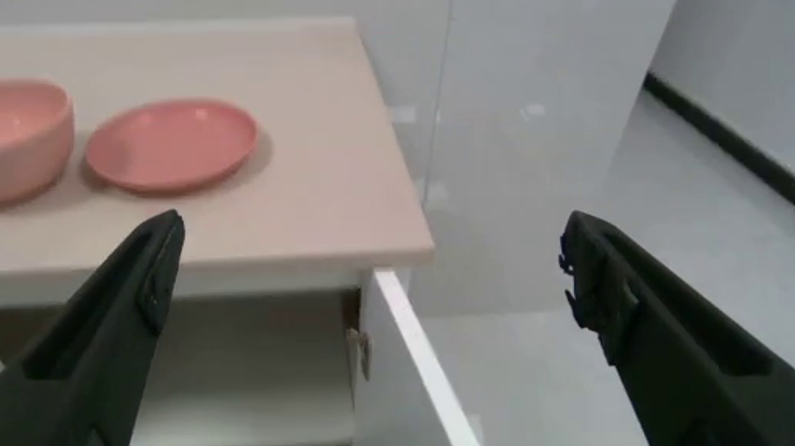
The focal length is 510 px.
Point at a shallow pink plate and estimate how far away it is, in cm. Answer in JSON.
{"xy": [178, 143], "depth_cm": 52.5}
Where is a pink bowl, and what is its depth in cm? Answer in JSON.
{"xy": [11, 112], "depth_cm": 49.2}
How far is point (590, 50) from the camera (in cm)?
90.4
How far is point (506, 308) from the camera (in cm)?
137.3
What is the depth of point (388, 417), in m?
0.46
